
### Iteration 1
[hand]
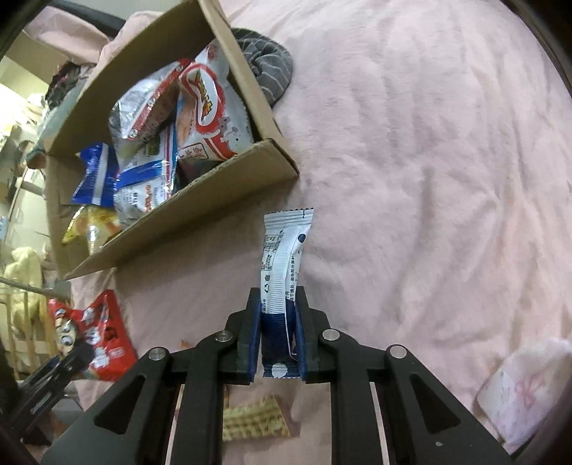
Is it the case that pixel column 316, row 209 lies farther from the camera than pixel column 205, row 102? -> yes

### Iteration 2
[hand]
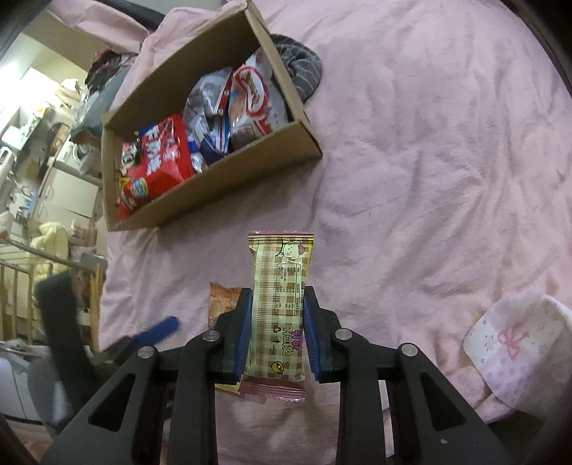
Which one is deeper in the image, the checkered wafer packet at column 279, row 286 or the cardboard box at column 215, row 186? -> the cardboard box
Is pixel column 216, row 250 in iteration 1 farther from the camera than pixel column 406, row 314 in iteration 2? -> yes
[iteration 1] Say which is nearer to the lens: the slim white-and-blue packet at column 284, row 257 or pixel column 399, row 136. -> the slim white-and-blue packet at column 284, row 257
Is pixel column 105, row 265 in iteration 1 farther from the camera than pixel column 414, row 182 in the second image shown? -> yes
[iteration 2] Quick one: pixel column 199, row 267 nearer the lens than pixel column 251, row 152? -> no
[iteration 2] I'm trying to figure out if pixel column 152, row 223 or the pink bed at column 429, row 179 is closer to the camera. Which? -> the pink bed at column 429, row 179
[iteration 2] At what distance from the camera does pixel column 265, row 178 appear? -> around 24.2cm
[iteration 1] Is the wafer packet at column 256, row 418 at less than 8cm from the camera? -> no
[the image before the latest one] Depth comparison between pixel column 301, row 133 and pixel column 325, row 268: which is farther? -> pixel column 301, row 133
